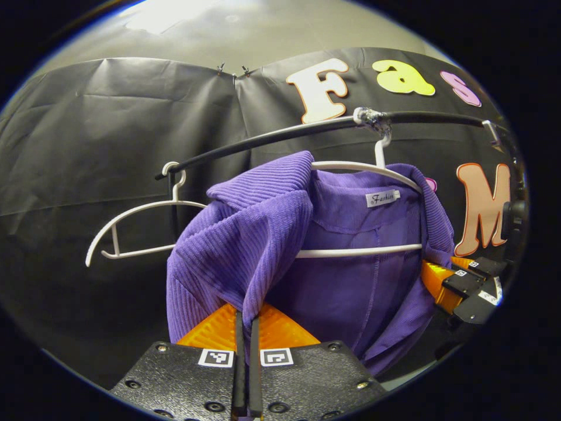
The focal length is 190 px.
the black rail at column 283, row 136 depth: 22.4 centimetres
the spot at column 347, row 197 to the black rail at column 283, row 136 dist: 12.0 centimetres
the spot at column 108, row 178 range from camera: 29.8 centimetres
the spot at column 370, row 110 camera depth: 17.5 centimetres
the spot at column 310, row 131 camera depth: 21.2 centimetres
camera range to the spot at column 347, row 197: 17.9 centimetres
closer: the spot at column 348, row 199 or the spot at column 111, row 286: the spot at column 348, row 199
